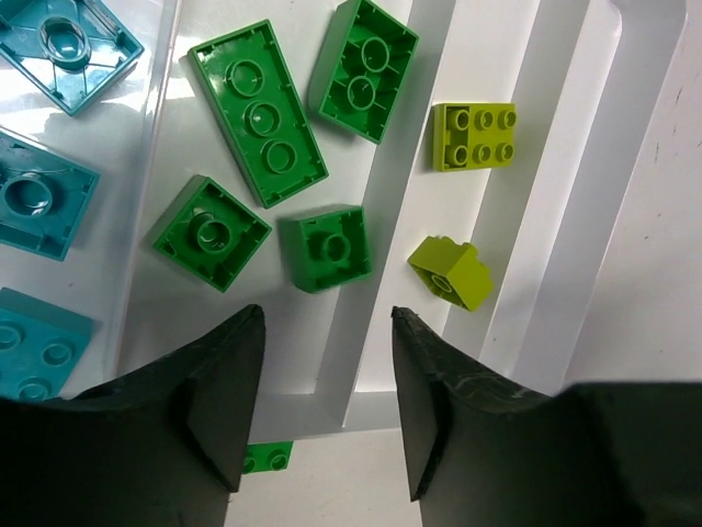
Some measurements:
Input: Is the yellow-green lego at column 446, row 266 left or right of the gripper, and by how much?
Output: 2.2 inches to the right.
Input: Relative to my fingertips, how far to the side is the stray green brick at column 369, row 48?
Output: 0.6 inches to the right.
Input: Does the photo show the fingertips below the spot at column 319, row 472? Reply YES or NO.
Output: NO.
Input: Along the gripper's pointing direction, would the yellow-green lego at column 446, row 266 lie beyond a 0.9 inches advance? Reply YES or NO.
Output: YES.
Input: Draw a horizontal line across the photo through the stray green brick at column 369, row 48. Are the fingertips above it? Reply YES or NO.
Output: NO.
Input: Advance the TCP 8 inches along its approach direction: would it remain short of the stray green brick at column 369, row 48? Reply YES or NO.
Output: NO.
